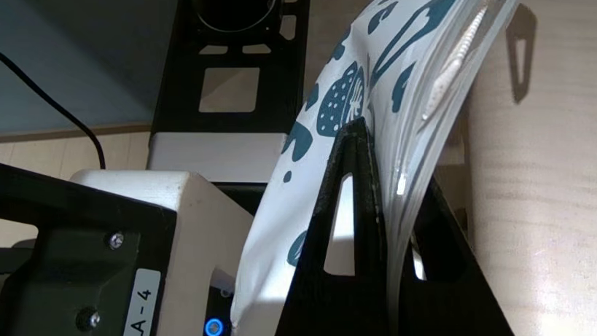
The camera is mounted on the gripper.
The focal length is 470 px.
Is the point at (545, 261) nearer than 0.21 meters to the camera or not?
No.
Could you estimate how far the point at (544, 209) is from the camera? Round it.
0.29 meters.
what's the real distance the point at (570, 228) to the point at (546, 50)
Round it.
0.13 meters.
